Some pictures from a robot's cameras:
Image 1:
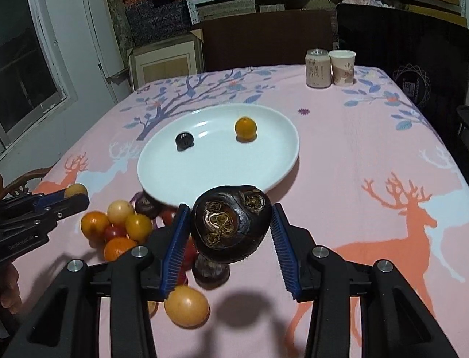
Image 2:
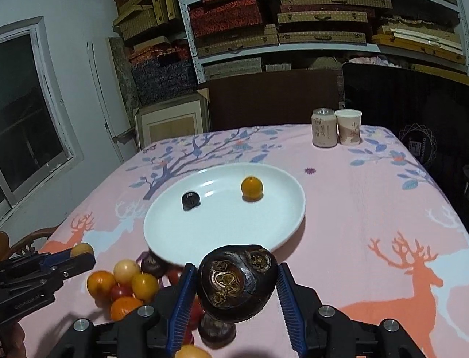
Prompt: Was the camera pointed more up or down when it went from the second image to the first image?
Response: down

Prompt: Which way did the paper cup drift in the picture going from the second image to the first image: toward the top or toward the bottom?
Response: toward the top

